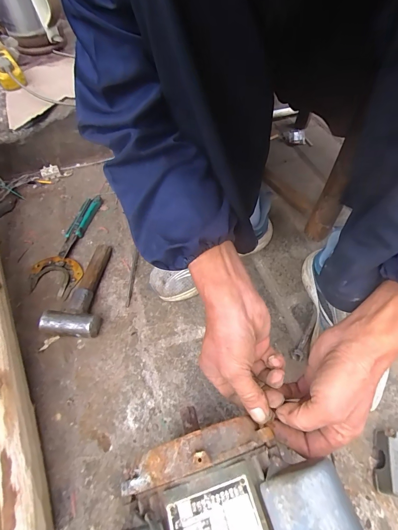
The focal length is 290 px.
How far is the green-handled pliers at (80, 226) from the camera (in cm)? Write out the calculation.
Edges: (98, 195), (60, 257)
Actual size across the line of sight ≈ 16.5 cm
Size in the image = √((98 - 60)² + (257 - 195)²) = 73 px
Depth = focal length × actual size / size in the image = 290 × 16.5 / 73 = 65.5 cm
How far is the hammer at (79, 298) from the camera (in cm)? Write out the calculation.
Edges: (98, 245), (85, 337)
Actual size across the line of sight ≈ 17.4 cm
Size in the image = √((98 - 85)² + (337 - 245)²) = 93 px
Depth = focal length × actual size / size in the image = 290 × 17.4 / 93 = 54.3 cm
